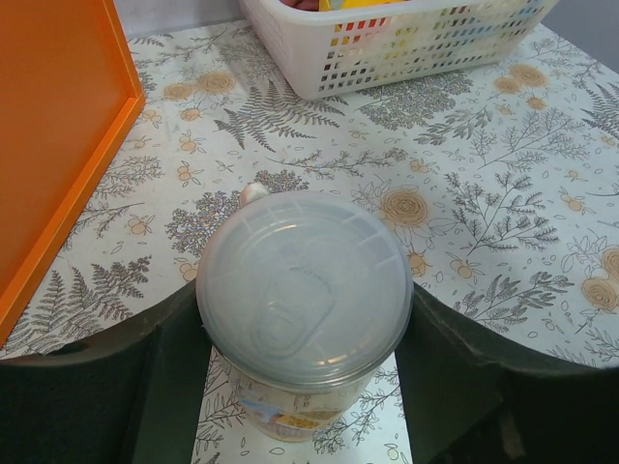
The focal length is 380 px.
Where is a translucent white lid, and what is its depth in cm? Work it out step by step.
Pixel: (305, 280)
Edge pixels: (198, 276), (409, 303)
Span in the image = sqrt((409 - 198)^2 + (303 - 276)^2) = 213 px
True span: about 6.3 cm
Distance from the camera = focal length * true span / span in the image = 380 * 6.3 / 213 = 11.2 cm
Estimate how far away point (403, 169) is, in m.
0.339
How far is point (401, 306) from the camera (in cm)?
10.9
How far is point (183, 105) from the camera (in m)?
0.366
